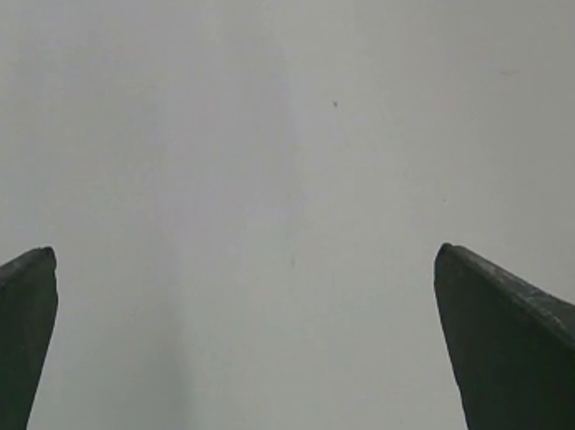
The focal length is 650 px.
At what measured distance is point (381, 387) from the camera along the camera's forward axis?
0.30 metres

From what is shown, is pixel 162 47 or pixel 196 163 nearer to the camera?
pixel 196 163

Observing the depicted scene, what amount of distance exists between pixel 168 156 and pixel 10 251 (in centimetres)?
9.6

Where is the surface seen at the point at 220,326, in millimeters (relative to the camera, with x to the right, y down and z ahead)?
(-32, 52, 308)

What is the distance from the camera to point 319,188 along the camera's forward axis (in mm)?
347

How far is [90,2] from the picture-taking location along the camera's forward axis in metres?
0.41

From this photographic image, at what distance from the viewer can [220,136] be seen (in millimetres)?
361

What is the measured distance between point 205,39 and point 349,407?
0.23 metres

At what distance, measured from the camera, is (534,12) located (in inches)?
16.25

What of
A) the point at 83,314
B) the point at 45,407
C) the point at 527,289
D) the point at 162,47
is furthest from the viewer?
the point at 162,47

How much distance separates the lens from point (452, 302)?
14.0 centimetres

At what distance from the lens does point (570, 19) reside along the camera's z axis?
41.1 cm

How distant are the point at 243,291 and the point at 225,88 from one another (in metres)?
0.13

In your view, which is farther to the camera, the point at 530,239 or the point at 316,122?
the point at 316,122

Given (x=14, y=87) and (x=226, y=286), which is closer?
(x=226, y=286)

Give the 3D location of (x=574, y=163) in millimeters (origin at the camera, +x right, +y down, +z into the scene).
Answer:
(155, -28, 357)

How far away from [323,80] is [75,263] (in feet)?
0.57

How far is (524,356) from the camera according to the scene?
105mm

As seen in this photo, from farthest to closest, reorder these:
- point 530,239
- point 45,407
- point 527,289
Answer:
point 530,239
point 45,407
point 527,289

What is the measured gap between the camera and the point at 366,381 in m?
0.30

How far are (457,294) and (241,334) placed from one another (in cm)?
18.3

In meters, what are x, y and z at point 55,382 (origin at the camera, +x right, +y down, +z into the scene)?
(-0.106, 0.076, 0.293)

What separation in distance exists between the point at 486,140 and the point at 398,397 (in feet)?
0.50
